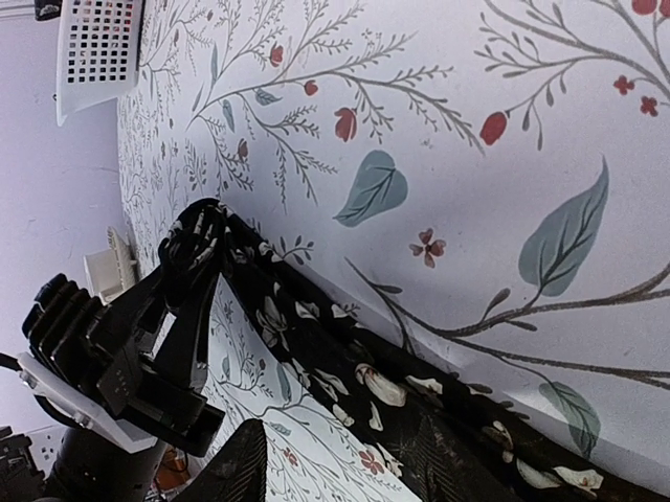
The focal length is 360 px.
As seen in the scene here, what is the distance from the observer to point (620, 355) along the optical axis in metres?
0.060

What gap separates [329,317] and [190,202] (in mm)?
171

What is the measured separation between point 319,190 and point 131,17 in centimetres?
40.9

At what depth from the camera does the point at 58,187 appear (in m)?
0.564

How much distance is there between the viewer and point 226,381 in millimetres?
266

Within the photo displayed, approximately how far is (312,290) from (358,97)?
0.248 feet

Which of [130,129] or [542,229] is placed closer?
[542,229]

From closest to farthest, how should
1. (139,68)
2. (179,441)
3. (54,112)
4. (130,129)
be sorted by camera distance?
(179,441), (139,68), (130,129), (54,112)

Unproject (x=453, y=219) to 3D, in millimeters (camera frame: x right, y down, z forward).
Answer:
(31, -8, 90)

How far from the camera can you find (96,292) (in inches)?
20.12

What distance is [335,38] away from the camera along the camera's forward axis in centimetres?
10.9

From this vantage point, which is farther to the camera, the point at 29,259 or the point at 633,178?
the point at 29,259

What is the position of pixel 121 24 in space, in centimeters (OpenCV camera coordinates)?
(-26.0, -27.1, 31.9)

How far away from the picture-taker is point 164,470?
0.744 m

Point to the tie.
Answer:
[344, 366]

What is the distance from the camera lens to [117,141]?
2.040 feet

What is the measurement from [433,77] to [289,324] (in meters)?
0.109

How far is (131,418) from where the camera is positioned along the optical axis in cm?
13.4
